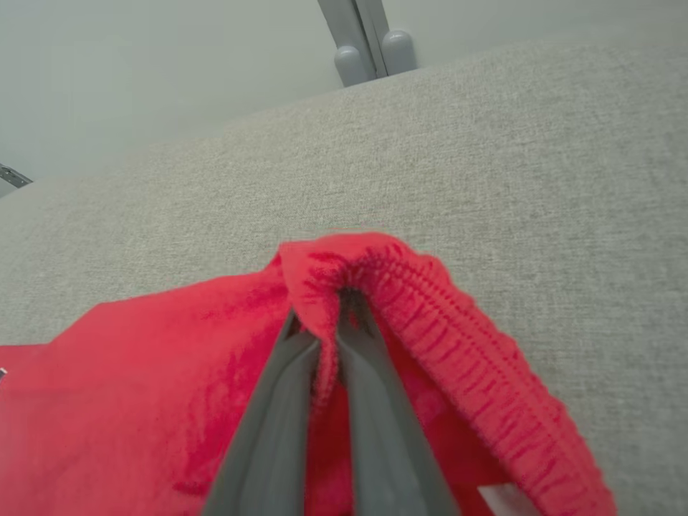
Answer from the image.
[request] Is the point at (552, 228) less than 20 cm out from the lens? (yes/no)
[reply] yes
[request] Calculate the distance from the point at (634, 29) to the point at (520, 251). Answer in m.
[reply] 0.149 m
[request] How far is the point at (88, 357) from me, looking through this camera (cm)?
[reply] 14.8 cm
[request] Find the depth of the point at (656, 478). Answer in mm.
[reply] 98 mm
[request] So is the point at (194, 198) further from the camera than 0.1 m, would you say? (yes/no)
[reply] yes
